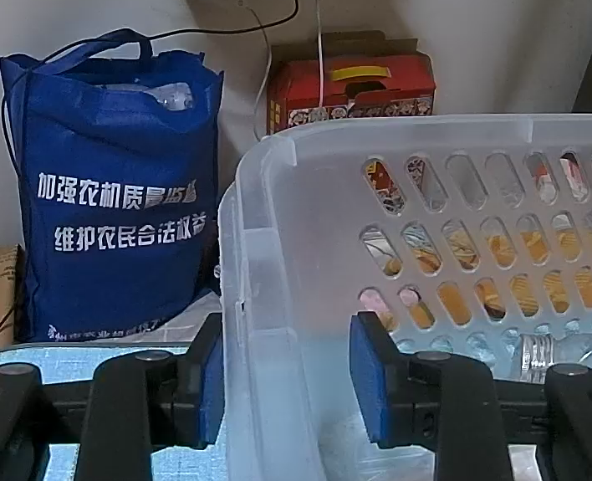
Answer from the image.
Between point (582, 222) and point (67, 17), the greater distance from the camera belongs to point (67, 17).
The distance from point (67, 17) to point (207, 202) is 29.1cm.
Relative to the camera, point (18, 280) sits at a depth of 75.2cm.
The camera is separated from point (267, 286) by 14.9cm.
